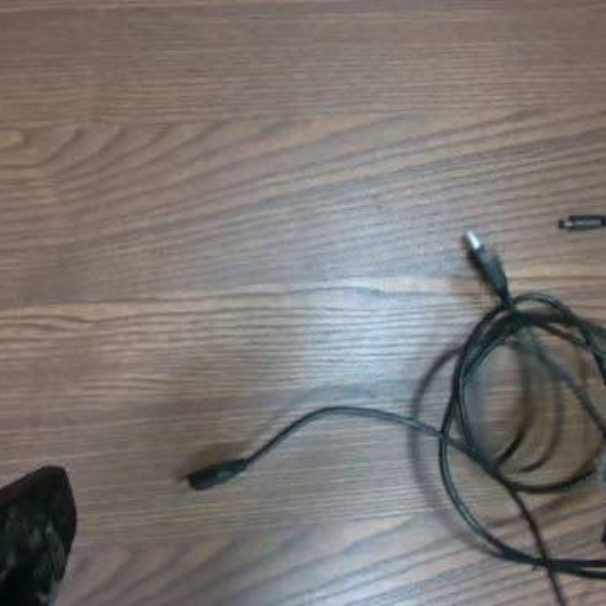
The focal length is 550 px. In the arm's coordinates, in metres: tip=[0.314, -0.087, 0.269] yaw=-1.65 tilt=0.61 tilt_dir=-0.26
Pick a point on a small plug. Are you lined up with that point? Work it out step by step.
Small plug: at (217, 473)
Where the gripper would land, going straight down: (292, 412)
Error right in the picture ≈ -0.047 m
Error up in the picture ≈ -0.039 m
Picture right, in the arm's axes = (cos(yaw), sin(yaw)) = (cos(-1.65), sin(-1.65)) = (-0.079, -0.997)
Picture up, in the arm's axes = (-sin(yaw), cos(yaw)) = (0.997, -0.079)
Move = error right * picture right + error up * picture up = -0.047 * (-0.079, -0.997) + (-0.039) * (0.997, -0.079) = (-0.035, 0.050) m
Target = tip + move = (0.314, -0.087) + (-0.035, 0.050) = (0.279, -0.037) m
Length of the move = sqrt((-0.035)^2 + 0.050^2) = 0.061 m
Lined up (within 0.02 m)? 0.061 >= 0.02, so no
